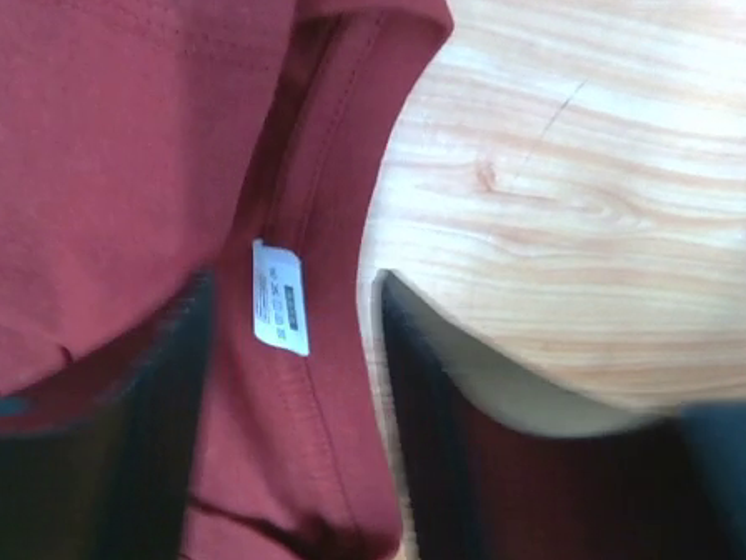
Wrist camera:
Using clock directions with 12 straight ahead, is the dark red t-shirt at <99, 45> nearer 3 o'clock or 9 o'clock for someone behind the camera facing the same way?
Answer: 9 o'clock
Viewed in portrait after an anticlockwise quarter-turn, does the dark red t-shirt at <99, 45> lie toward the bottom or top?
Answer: bottom
